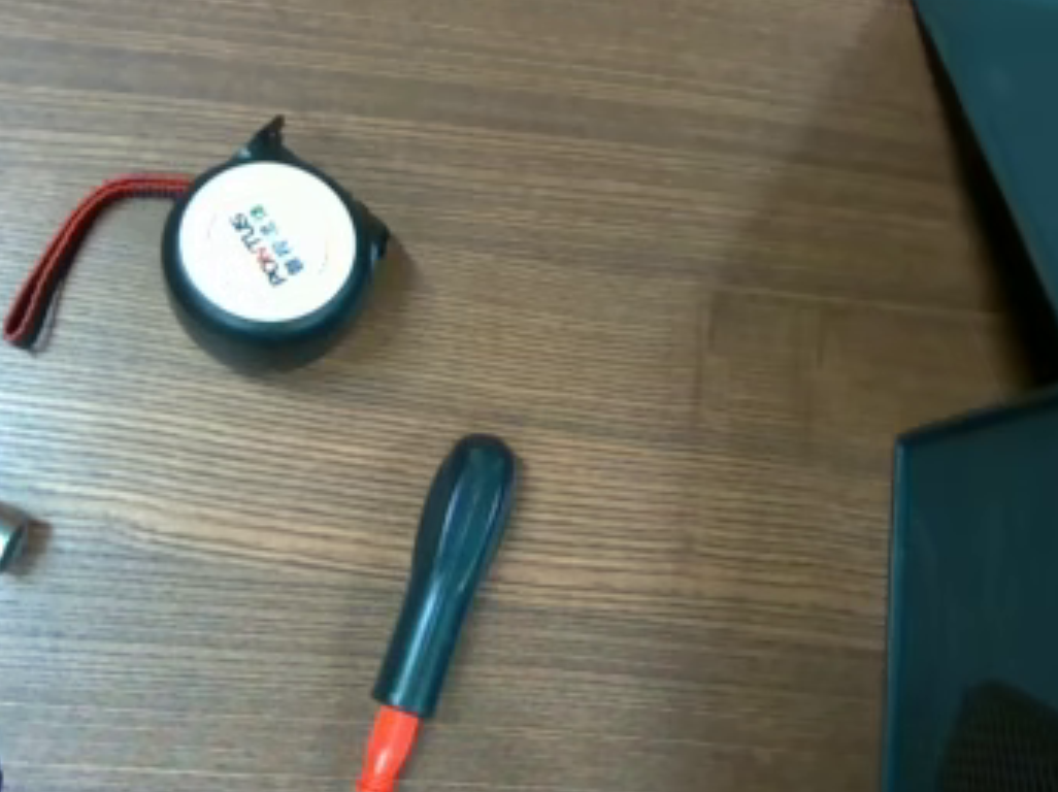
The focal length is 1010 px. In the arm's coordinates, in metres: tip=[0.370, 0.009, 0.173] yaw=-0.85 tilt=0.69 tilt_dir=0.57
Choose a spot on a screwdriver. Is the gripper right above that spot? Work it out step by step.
Screwdriver: pixel (462, 521)
Spot straight below the gripper: (385, 650)
Gap right in the picture ~ 0.019 m
Gap up in the picture ~ 0.034 m
Picture right, in the arm's axes = (cos(yaw), sin(yaw)) = (cos(-0.85), sin(-0.85)) = (0.660, -0.751)
Picture up, in the arm's axes = (-sin(yaw), cos(yaw)) = (0.751, 0.660)
Move = gap right * picture right + gap up * picture up = 0.019 * (0.660, -0.751) + 0.034 * (0.751, 0.660) = (0.038, 0.008) m
Target = tip + move = (0.370, 0.009) + (0.038, 0.008) = (0.408, 0.017) m
Length of the move = sqrt(0.038**2 + 0.008**2) = 0.039 m
Lined up (within 0.02 m)? 0.039 >= 0.02, so no
